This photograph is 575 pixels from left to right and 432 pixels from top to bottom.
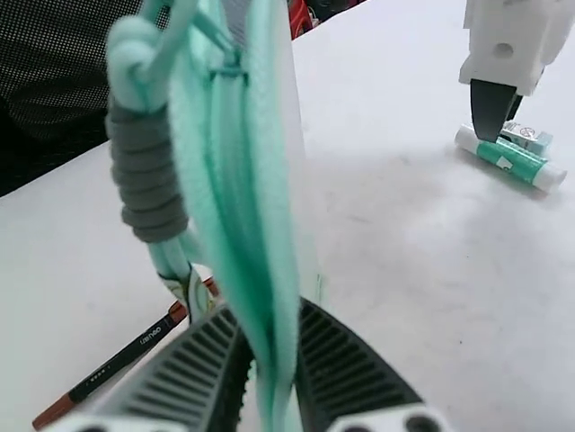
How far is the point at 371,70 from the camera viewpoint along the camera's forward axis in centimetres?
41.4

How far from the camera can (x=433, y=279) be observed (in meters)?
0.260

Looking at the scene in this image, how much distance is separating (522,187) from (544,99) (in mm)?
102

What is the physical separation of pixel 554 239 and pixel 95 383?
298mm

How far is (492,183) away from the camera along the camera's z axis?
0.976 feet

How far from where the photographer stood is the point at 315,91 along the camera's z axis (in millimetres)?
411

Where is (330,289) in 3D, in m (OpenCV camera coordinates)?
(0.028, 0.049, 0.270)

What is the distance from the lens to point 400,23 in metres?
0.457

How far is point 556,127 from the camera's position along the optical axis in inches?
12.47

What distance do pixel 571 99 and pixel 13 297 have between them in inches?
18.70

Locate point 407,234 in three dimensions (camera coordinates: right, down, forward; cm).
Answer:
(8.4, 1.3, 28.5)

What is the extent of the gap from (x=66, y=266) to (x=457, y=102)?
0.358 m

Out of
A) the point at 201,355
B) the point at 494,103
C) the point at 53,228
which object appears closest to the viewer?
the point at 201,355

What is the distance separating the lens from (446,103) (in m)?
0.360

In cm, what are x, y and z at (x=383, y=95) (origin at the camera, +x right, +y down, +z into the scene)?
(9.0, -11.4, 38.6)

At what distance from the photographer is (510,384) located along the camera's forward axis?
0.213 metres

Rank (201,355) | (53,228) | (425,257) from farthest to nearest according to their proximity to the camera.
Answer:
(53,228), (425,257), (201,355)

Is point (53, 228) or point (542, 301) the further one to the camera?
point (53, 228)

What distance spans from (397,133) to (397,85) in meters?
0.069

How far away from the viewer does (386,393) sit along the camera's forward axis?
0.393 ft

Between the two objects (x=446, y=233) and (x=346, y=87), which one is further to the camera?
(x=346, y=87)

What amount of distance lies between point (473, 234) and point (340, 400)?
7.61 inches
